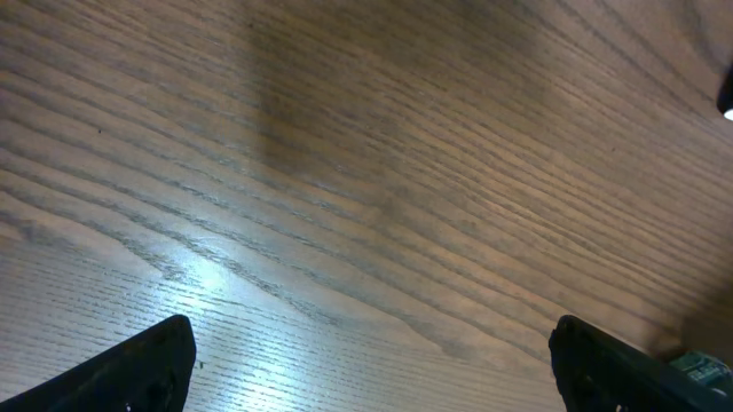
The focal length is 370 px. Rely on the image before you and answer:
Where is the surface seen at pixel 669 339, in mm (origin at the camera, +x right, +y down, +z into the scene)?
(211, 94, 259)

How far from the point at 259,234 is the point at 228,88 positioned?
0.07 meters

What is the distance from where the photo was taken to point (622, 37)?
205 millimetres

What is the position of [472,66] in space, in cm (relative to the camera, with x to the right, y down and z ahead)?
(5.3, -7.3, 19.3)

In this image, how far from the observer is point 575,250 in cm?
22.8

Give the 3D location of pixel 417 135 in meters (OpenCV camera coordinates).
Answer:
(0.025, -0.037, 0.194)

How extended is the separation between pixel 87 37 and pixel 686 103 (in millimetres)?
319

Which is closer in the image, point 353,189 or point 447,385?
point 353,189

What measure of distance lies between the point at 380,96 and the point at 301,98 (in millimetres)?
39

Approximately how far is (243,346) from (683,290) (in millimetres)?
288

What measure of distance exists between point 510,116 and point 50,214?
0.23 meters

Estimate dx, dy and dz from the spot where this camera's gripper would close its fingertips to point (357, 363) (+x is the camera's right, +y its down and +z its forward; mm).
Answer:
(-6, 57, 119)

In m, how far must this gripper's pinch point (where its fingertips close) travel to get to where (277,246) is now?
0.11

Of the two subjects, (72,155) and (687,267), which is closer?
(72,155)

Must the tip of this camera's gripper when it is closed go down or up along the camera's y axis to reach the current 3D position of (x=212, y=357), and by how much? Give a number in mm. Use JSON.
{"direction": "down", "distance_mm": 47}

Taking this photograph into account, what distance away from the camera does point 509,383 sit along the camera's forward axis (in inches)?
9.40

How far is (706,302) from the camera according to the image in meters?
0.26

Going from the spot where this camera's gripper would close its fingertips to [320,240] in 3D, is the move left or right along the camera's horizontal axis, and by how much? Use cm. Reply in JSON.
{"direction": "left", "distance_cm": 2.5}

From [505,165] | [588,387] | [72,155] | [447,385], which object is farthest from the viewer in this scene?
[447,385]

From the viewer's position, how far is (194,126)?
173mm

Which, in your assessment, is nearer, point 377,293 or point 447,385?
point 377,293

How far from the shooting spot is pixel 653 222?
0.23 metres

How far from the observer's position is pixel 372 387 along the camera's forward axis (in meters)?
0.22

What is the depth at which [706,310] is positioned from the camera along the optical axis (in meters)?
0.26

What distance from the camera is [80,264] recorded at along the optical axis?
0.17 meters

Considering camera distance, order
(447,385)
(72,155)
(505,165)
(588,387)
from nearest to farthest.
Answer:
(588,387), (72,155), (505,165), (447,385)

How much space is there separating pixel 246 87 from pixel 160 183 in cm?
6.1
